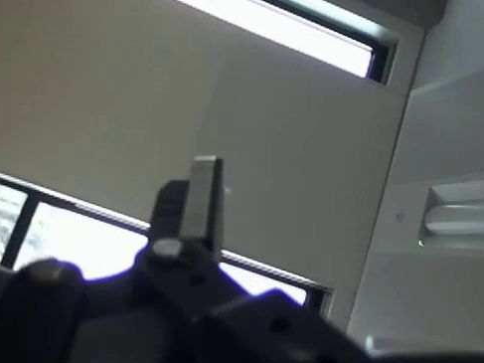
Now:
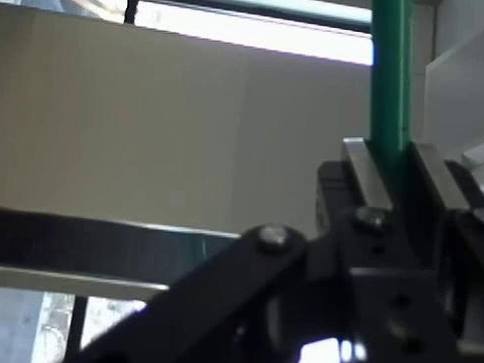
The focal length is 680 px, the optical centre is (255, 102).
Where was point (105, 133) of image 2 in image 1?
[75, 79]
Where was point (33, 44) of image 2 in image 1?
out of view
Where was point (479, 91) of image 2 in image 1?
[460, 130]
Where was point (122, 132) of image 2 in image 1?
[92, 82]
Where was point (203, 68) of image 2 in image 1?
[187, 36]
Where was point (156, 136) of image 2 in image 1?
[125, 94]
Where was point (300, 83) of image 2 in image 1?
[279, 73]
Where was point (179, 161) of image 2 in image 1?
[143, 124]
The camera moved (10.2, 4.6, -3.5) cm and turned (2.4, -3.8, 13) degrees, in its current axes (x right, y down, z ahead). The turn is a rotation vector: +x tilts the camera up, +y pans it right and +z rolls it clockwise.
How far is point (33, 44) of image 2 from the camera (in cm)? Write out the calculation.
Match in image 1: out of view, so can't triangulate
Depth by eye ≈ 356.4 cm
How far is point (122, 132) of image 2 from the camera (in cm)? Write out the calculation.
Match in image 1: (92, 82)
Lens distortion: small
With the camera's turn undone = (92, 82) rotated by (-2.4, 3.8, -13) degrees = (141, 142)
Disparity in x = 141 − 122 = 19 px
Pixels from centre = 141 − 255 = -114 px
Depth = (focal length × move right − pixels from centre × move ahead) ÷ disparity = (680 × 10.2 − (-114) × (-3.5)) ÷ 19 = (6936 − 399) ÷ 19 = 6537 ÷ 19 = 344.1 cm
